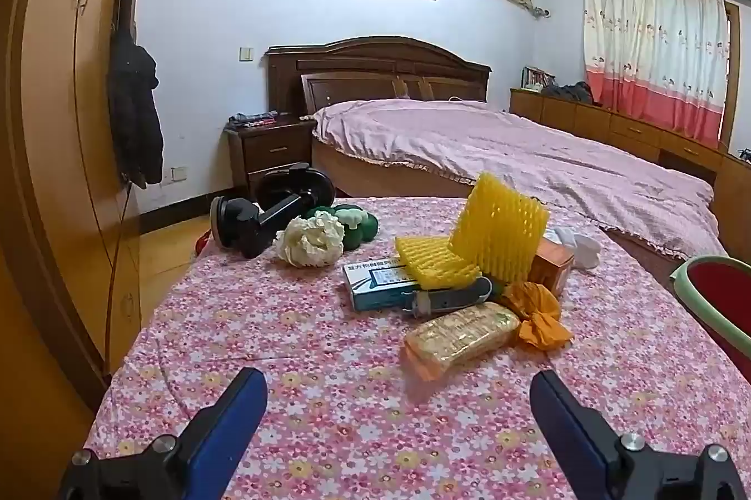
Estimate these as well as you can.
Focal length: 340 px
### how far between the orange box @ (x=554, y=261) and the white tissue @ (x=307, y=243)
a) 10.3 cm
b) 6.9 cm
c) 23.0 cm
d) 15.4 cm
c

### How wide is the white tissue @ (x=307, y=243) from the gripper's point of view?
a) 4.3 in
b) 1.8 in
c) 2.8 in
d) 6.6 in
b

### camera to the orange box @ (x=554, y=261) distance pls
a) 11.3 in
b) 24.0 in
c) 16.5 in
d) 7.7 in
a

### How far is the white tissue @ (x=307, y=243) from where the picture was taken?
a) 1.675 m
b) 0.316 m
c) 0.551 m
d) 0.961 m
b

